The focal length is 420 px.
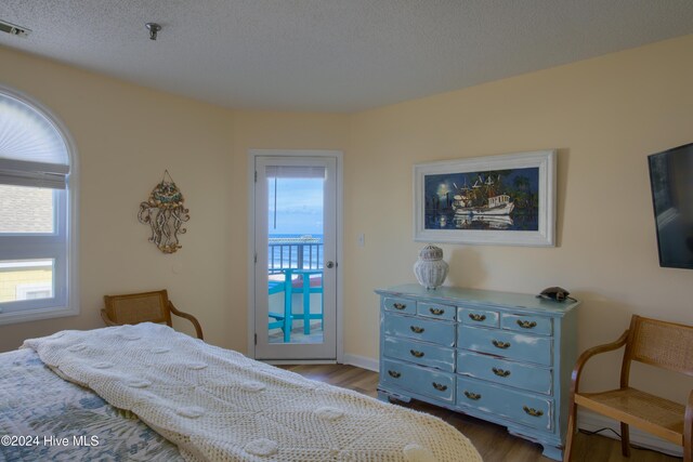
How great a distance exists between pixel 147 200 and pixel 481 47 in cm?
268

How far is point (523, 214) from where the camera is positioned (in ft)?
9.61

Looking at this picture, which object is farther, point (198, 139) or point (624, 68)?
point (198, 139)

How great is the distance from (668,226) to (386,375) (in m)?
2.01

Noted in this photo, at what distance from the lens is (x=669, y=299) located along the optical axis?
95.3 inches

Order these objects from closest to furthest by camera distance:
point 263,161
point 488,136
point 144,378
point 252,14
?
point 144,378, point 252,14, point 488,136, point 263,161

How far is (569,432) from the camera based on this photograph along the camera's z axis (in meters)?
2.18

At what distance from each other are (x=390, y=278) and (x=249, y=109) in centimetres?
203

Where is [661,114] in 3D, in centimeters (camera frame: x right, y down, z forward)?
(185, -69, 245)

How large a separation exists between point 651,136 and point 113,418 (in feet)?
9.93

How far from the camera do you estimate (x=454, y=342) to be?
9.04 feet

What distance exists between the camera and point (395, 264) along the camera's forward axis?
3.68m

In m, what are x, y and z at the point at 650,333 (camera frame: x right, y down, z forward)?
(1.71, 0.58, 2.34)

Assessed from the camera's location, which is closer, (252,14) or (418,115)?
(252,14)

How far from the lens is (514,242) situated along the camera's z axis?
9.73 ft

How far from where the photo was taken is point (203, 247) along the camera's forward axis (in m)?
3.73

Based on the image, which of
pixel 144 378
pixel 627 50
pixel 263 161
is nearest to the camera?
pixel 144 378

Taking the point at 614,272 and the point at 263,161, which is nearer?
the point at 614,272

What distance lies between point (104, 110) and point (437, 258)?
270 centimetres

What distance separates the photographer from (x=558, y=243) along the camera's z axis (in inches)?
111

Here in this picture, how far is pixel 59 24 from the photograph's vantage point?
89.4 inches

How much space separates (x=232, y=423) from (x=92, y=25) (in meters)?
2.24

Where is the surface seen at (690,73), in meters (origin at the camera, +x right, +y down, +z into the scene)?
(1.94, -0.89, 2.36)
